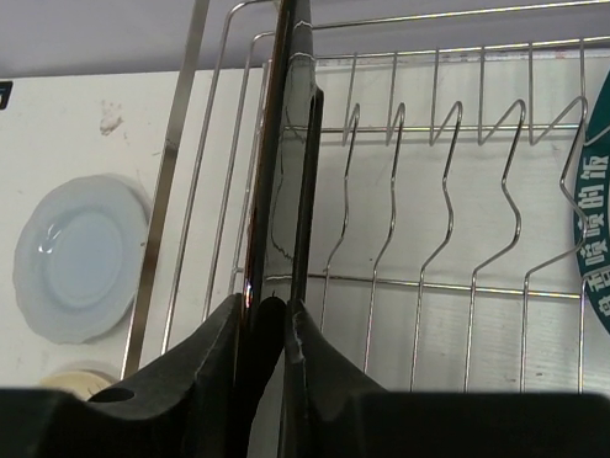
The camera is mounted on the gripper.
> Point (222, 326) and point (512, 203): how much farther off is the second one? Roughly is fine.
That's about 21 cm.
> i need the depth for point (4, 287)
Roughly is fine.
Roughly 45 cm.
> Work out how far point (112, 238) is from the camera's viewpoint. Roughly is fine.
It's about 41 cm away.
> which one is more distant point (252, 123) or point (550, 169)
Point (252, 123), it's more distant.
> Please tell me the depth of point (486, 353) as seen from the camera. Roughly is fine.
Maybe 31 cm.
